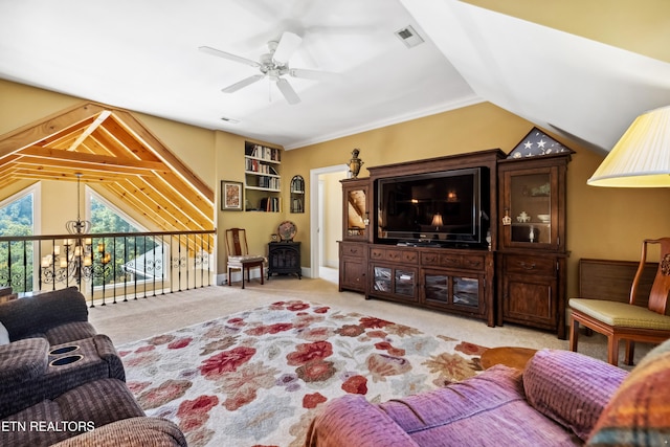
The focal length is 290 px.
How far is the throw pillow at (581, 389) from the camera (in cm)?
91.8
